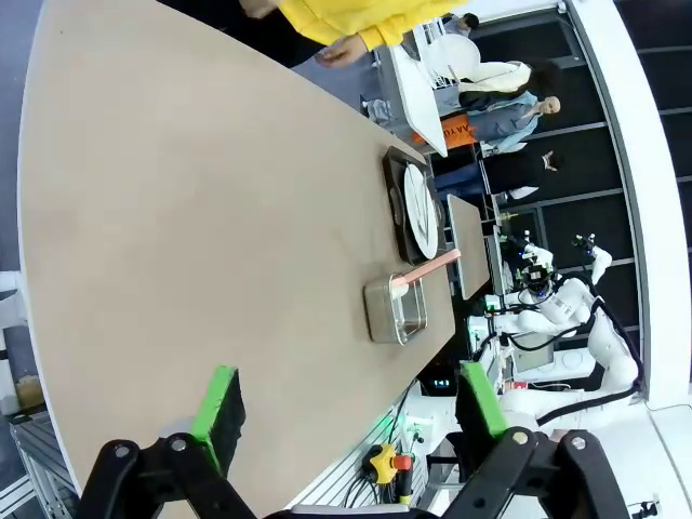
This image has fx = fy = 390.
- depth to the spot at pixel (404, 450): 106 cm.
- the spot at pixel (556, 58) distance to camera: 424 cm.
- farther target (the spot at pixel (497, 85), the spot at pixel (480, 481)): The spot at pixel (497, 85).
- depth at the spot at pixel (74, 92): 25 cm.
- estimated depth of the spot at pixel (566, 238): 439 cm.
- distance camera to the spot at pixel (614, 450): 315 cm.
